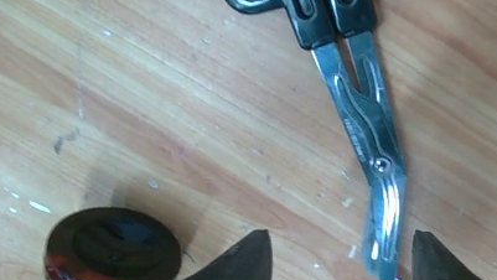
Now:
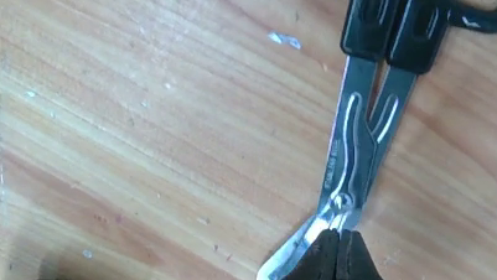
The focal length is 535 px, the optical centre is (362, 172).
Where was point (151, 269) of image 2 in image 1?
[210, 199]
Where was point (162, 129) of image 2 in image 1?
[222, 64]
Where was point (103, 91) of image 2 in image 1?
[170, 28]
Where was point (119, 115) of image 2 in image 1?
[183, 51]
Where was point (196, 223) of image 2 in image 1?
[250, 154]
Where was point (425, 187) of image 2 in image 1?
[463, 117]
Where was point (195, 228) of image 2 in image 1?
[249, 159]
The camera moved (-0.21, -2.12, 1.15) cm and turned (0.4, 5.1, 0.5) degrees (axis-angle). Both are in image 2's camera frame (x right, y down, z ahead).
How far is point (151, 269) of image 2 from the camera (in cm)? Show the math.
In image 1: (210, 199)
Lens distortion: small
Corrected for the turn = (210, 199) rotated by (-0.4, -5.1, -0.5) degrees = (157, 205)
Disparity in y = 205 − 269 = -64 px
Pixels from centre = 205 − 172 = 33 px
Depth = (focal length × move down − pixels from centre × move ahead) / disparity = (535 × (-2.12) − 33 × 1.15) / (-64) = (-1134.2 − 37.95) / (-64) = -1172.15 / (-64) = 18.3 cm
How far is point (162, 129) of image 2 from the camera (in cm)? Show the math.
In image 1: (222, 64)
Lens distortion: small
Corrected for the turn = (222, 64) rotated by (-0.4, -5.1, -0.5) degrees = (169, 66)
Disparity in y = 66 − 129 = -63 px
Pixels from centre = 66 − 172 = -106 px
Depth = (focal length × move down − pixels from centre × move ahead) / disparity = (535 × (-2.12) − (-106) × 1.15) / (-63) = (-1134.2 − (-121.9)) / (-63) = -1012.3 / (-63) = 16.1 cm
